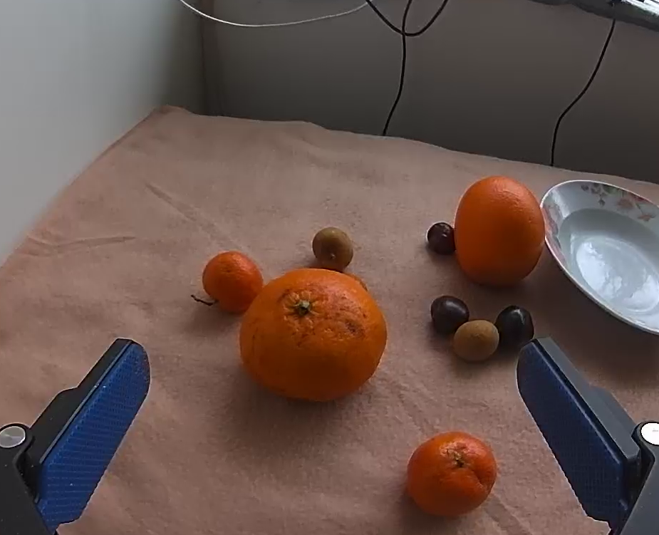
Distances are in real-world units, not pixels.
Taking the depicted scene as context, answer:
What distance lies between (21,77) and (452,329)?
0.34 m

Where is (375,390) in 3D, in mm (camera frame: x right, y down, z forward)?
(25, 68, 235)

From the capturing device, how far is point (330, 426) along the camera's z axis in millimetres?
218

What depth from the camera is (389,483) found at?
0.639ft

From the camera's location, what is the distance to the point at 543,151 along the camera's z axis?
55.0 centimetres

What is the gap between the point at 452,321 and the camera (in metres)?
0.26

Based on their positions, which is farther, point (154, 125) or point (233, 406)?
point (154, 125)

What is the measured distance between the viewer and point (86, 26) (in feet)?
0.94

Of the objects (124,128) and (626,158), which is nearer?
(124,128)

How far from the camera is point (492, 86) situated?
1.647 ft

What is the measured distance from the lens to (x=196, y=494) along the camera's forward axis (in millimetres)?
181

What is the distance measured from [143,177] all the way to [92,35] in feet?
0.45

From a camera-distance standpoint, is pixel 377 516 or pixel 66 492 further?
pixel 377 516

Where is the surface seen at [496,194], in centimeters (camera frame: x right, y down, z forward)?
(11.0, -4.7, 27.2)

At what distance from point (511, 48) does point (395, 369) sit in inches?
17.30

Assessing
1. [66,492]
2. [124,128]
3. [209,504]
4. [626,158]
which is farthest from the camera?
[626,158]

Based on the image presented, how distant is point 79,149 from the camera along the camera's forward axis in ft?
1.09

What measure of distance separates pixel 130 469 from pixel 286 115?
0.51m

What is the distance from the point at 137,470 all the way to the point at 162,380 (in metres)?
0.06

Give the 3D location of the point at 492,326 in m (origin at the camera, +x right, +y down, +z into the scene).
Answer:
(0.096, 0.037, 0.246)

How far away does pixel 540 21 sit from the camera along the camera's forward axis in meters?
0.43

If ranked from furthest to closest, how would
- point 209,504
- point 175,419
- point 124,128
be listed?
1. point 124,128
2. point 175,419
3. point 209,504

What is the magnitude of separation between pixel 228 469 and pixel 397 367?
109 millimetres
